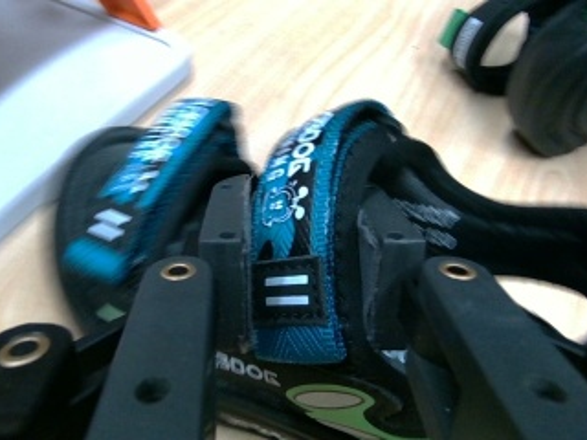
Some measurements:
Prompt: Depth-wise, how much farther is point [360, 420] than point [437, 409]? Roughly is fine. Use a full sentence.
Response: Point [360, 420] is more remote from the camera than point [437, 409] by 0.04 m.

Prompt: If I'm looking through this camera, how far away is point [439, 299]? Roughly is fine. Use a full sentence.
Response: Point [439, 299] sits 0.07 m from the camera.

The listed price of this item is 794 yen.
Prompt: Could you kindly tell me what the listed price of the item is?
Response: The listed price is 794 yen.

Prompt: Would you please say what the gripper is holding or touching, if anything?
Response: A strap of a sandal

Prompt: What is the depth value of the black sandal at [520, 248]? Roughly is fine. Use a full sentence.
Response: The depth at the black sandal at [520, 248] is 0.10 m.

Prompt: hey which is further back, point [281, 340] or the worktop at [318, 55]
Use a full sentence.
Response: Given point [281, 340] and the worktop at [318, 55], the farther one from the lens is the worktop at [318, 55].

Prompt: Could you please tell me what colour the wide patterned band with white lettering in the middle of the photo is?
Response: The band is mainly blue.

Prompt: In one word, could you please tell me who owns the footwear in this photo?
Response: Unknown

